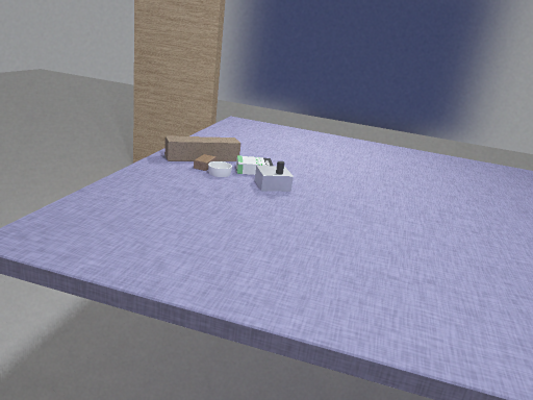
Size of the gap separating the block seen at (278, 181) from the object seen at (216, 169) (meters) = 0.05
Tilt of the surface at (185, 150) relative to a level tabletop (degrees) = 90
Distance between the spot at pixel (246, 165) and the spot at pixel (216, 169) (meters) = 0.07
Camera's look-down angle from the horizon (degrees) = 22
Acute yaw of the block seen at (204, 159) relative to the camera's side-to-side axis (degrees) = 74
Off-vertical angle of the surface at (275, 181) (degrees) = 1
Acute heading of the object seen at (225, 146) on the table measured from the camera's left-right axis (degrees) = 20
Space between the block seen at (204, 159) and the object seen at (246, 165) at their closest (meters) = 0.05
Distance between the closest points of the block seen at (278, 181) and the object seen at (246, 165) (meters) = 0.03
